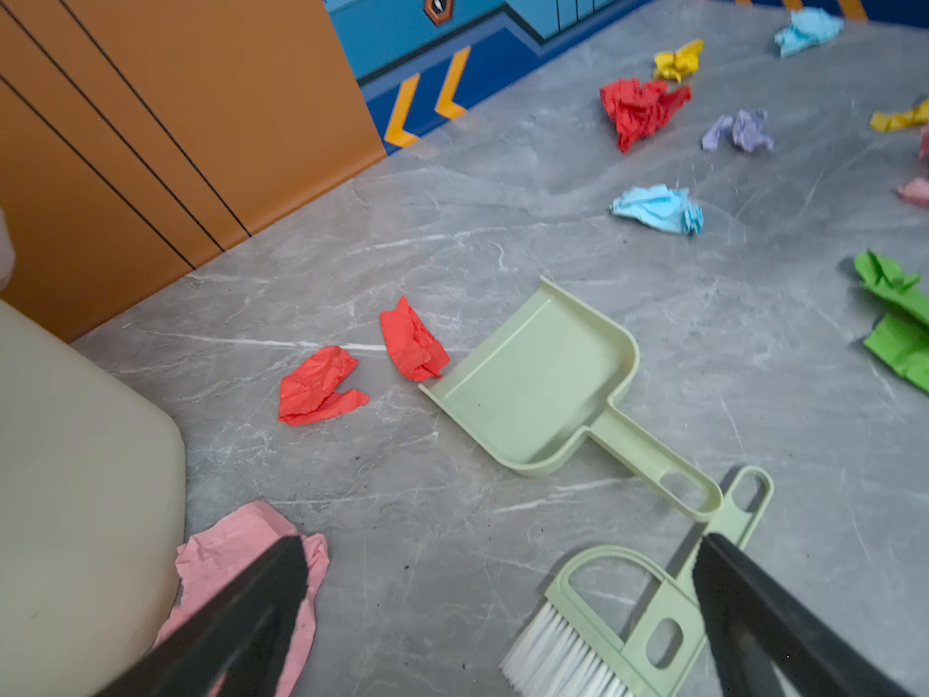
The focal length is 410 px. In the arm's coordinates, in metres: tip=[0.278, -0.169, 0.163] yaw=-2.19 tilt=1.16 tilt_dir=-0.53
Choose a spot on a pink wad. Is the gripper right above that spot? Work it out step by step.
Pink wad: at (218, 554)
Spot straight below the gripper: (556, 626)
Offset right in the image ≈ -0.200 m
Offset up in the image ≈ 0.037 m
Image right, in the arm's axes = (cos(yaw), sin(yaw)) = (cos(-2.19), sin(-2.19)) = (-0.580, -0.814)
Image up, in the arm's axes = (-sin(yaw), cos(yaw)) = (0.814, -0.580)
Move = offset right * image right + offset up * image up = -0.200 * (-0.580, -0.814) + 0.037 * (0.814, -0.580) = (0.146, 0.141) m
Goal = tip + move = (0.278, -0.169) + (0.146, 0.141) = (0.424, -0.028) m
Length of the move = sqrt(0.146^2 + 0.141^2) = 0.203 m
Lined up (within 0.02 m)? 0.203 >= 0.02, so no
